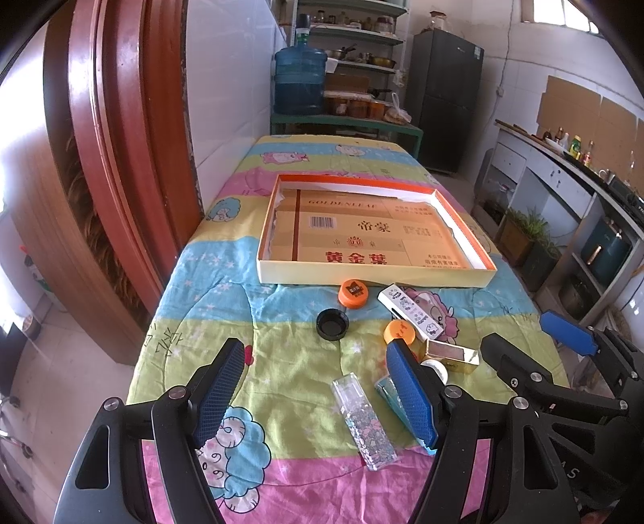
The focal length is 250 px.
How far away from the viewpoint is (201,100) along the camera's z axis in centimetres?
28.4

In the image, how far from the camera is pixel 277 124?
109.7 cm

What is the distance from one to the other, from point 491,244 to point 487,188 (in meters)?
1.47

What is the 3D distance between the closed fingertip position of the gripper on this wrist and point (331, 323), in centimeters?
10.3

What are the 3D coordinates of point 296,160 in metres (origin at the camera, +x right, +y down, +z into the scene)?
(-0.051, -0.280, 0.555)

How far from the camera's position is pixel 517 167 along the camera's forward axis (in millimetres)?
1018

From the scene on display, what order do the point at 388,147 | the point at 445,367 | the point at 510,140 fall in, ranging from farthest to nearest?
1. the point at 510,140
2. the point at 388,147
3. the point at 445,367

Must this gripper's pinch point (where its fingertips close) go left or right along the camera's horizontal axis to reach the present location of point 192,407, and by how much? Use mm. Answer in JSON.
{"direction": "left", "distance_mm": 40}

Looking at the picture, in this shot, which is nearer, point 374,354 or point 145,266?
point 374,354

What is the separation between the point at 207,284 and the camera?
0.26 meters

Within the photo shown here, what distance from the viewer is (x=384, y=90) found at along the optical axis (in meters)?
1.73

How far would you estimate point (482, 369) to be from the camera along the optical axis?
0.665ft

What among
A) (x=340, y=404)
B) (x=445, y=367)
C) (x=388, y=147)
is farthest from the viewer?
(x=388, y=147)

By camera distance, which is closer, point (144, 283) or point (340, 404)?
point (340, 404)

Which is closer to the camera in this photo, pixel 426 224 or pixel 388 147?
pixel 426 224

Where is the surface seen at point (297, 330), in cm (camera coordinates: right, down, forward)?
(-1.9, 5.1, 22.9)

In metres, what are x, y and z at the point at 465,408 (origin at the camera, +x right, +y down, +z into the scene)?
(0.048, 0.043, 0.062)

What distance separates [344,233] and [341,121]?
3.449ft

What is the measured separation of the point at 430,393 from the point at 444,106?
2.52m

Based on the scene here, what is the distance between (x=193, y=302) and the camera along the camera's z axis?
240mm

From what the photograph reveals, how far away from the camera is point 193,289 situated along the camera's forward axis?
253mm

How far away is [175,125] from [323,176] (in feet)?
0.85

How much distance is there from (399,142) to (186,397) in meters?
2.76

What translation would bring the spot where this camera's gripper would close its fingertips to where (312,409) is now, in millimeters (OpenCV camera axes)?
(-4, 71, 47)

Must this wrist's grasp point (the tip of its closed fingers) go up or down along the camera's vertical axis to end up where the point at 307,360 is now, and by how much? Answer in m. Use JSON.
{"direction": "down", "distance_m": 0.039}

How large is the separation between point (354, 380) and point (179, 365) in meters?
0.15

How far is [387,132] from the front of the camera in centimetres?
200.9
